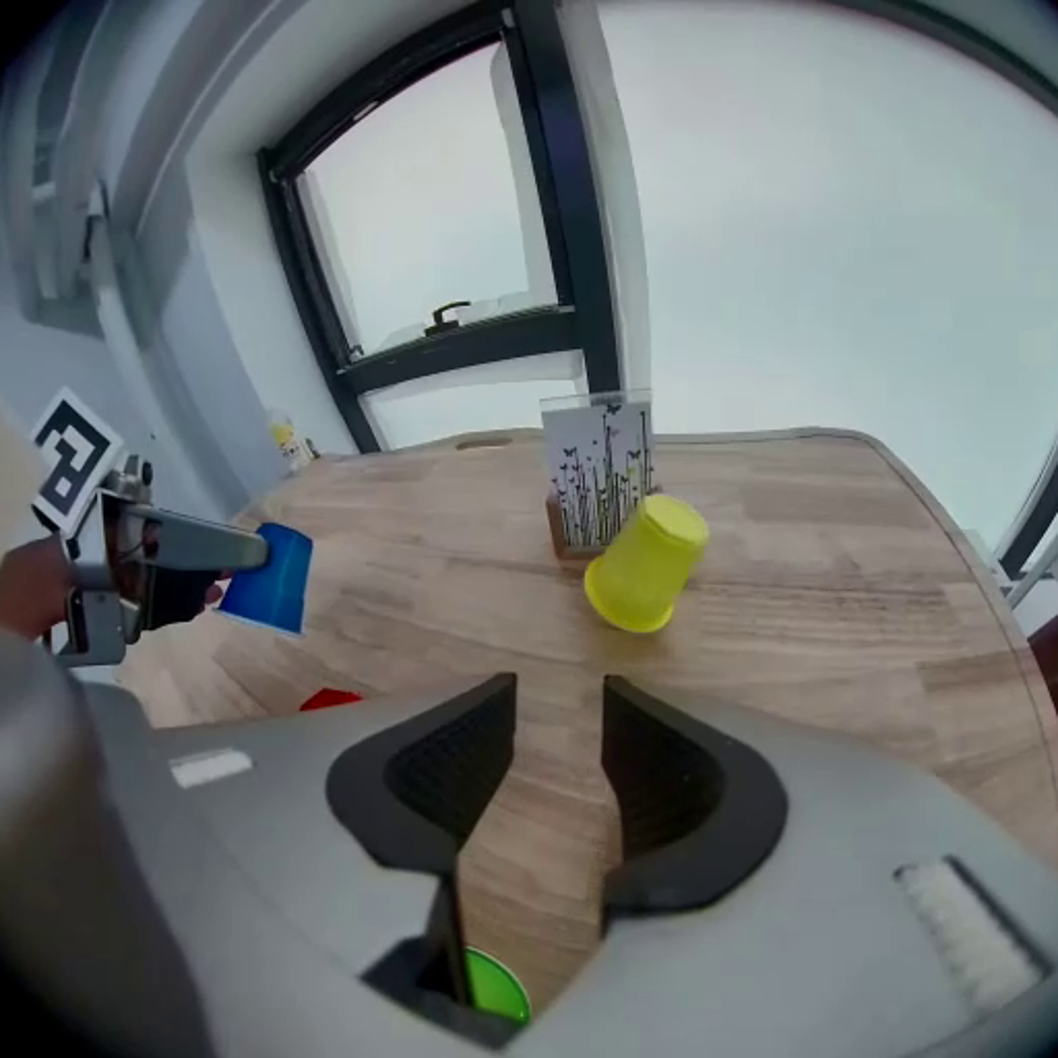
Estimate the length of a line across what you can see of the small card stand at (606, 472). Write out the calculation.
True size ≈ 8.6 cm
Endpoints: (550, 477), (651, 469)
Size in pixels = sqrt((651 - 550)^2 + (477 - 469)^2) = 101 px
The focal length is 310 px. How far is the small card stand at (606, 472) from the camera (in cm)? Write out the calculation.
Depth = focal length * true size / size in pixels = 310 * 8.6 / 101 = 26.4 cm
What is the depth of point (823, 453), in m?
0.357
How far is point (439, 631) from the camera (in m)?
0.254
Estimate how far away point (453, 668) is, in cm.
22.5
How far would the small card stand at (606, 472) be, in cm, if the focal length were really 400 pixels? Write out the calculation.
Depth = focal length * true size / size in pixels = 400 * 8.6 / 101 = 34.1 cm
